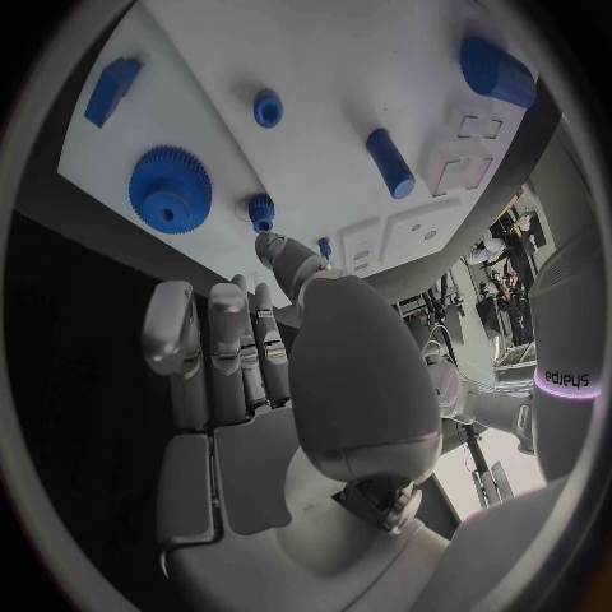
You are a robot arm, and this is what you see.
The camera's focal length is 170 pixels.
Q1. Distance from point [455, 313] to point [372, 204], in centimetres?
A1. Roughly 169.3 cm.

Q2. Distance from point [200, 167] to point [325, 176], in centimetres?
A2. Roughly 8.5 cm.

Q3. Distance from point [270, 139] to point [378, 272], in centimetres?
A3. Roughly 29.7 cm.

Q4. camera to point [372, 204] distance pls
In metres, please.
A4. It's roughly 0.155 m from the lens.

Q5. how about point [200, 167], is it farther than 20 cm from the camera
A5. no

